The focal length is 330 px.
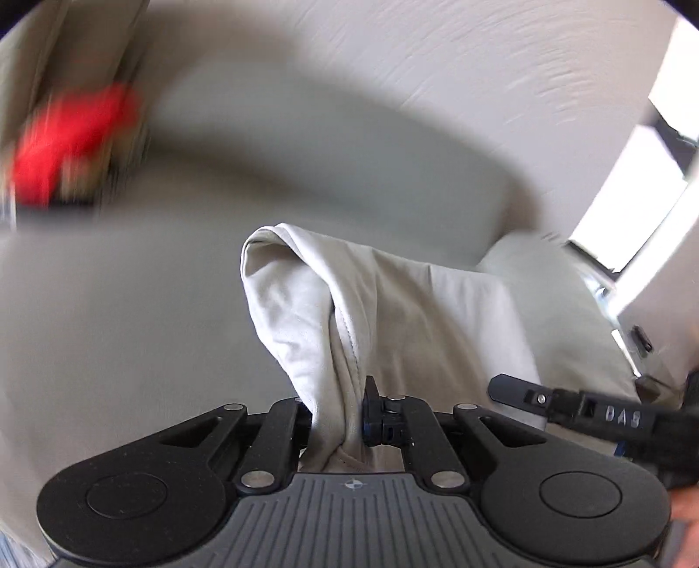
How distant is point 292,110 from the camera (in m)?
0.520

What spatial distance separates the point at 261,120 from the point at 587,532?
0.631 meters

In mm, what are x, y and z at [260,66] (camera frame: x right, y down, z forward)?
(-183, -447, 489)

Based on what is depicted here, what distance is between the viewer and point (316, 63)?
0.550 m

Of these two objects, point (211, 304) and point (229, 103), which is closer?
point (211, 304)

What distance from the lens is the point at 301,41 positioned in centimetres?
51.1

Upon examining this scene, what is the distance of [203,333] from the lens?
0.874ft

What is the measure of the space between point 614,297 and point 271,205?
49.84 inches

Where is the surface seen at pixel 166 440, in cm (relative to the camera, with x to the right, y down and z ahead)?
(-5.0, 3.7, 7.0)

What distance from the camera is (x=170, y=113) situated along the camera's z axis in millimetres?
459

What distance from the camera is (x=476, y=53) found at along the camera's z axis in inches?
21.90

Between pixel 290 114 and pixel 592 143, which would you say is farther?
pixel 592 143

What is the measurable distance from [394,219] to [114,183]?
0.515 m

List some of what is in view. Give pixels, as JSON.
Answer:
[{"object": "white garment", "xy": [393, 315]}]

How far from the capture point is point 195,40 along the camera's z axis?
43.0 cm

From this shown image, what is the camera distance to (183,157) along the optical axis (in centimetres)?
49.6

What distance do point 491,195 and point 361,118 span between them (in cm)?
33.4

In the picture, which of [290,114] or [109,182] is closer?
[109,182]
